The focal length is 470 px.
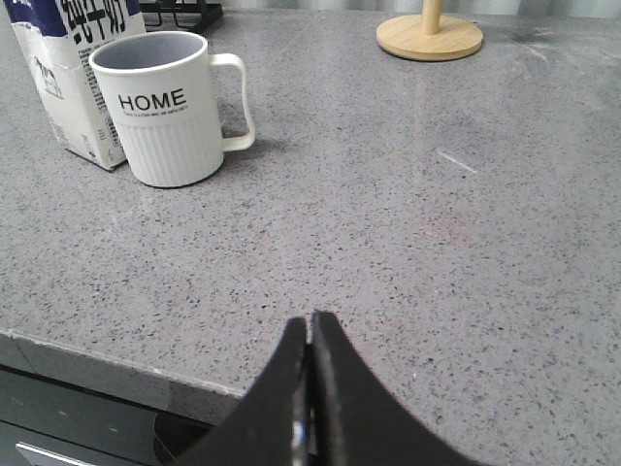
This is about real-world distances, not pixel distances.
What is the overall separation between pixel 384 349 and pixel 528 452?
2.95 inches

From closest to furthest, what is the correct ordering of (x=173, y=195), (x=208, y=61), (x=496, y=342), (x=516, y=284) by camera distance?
(x=496, y=342) → (x=516, y=284) → (x=208, y=61) → (x=173, y=195)

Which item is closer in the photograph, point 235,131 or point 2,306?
point 2,306

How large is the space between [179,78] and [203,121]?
0.126 feet

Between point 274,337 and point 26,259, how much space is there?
17.8 cm

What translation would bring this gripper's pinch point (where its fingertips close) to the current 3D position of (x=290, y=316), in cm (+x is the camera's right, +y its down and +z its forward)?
(-1.4, 1.9, 14.5)

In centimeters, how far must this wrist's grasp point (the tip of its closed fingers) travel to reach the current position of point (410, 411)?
11.9

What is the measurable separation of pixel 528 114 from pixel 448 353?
27.5 centimetres

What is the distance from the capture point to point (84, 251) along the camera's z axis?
1.024ft

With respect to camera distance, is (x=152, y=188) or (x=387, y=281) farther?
(x=152, y=188)

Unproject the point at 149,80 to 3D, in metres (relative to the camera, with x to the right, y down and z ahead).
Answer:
(-0.105, -0.091, 0.305)

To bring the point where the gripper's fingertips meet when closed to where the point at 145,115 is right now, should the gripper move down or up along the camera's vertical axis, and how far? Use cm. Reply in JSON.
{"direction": "up", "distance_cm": 10.4}

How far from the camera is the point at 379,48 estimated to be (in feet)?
1.867

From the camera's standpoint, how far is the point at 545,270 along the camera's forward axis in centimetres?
27.7

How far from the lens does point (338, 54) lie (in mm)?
560

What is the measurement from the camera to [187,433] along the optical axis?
0.900ft

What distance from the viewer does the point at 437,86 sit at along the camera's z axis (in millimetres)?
475

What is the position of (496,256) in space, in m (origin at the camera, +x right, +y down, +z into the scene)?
(0.110, 0.020, 0.288)

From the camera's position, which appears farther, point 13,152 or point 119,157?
point 13,152

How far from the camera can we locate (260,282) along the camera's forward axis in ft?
0.928

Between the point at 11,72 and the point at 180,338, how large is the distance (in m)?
0.506

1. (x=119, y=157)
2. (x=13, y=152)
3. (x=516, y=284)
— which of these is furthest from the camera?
(x=13, y=152)

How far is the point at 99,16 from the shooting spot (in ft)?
1.098

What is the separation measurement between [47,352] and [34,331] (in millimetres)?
15

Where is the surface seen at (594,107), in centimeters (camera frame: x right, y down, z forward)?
(24.9, -10.3, 42.7)

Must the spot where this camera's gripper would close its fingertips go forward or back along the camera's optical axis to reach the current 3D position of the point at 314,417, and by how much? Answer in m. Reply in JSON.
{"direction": "back", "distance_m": 0.023}

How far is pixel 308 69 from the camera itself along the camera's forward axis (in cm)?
53.1
